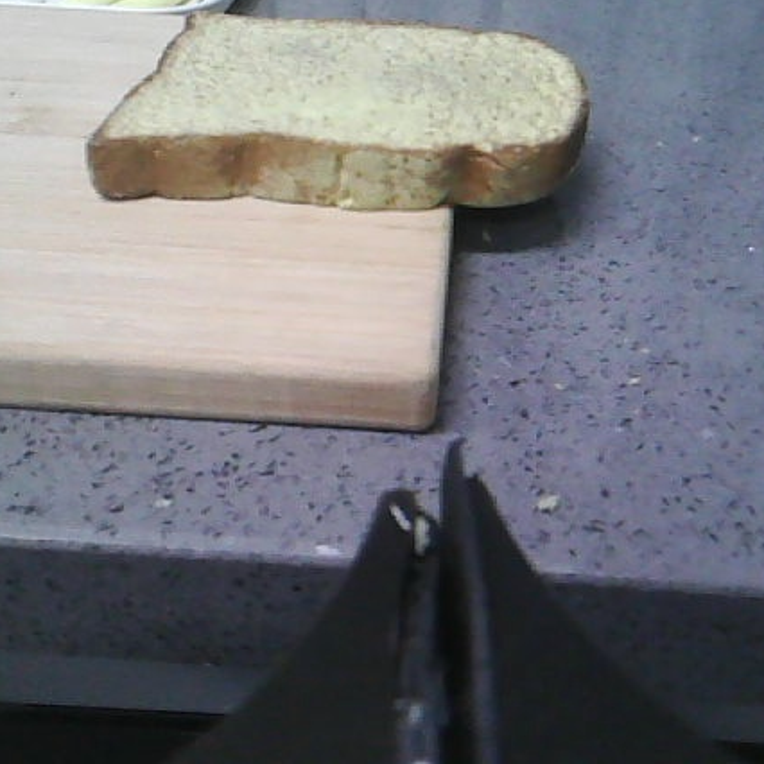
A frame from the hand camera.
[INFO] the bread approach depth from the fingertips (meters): 0.175
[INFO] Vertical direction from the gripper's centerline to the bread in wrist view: up
